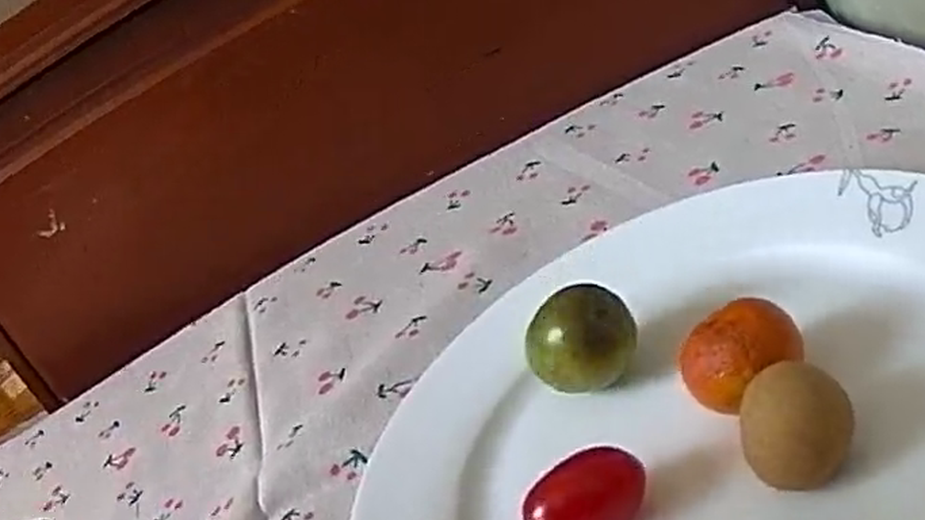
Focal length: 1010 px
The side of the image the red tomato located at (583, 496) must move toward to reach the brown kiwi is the right.
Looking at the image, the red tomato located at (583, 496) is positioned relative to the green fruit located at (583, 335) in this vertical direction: down.
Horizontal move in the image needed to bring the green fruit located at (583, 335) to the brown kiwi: right.
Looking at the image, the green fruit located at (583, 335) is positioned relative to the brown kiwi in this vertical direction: up.
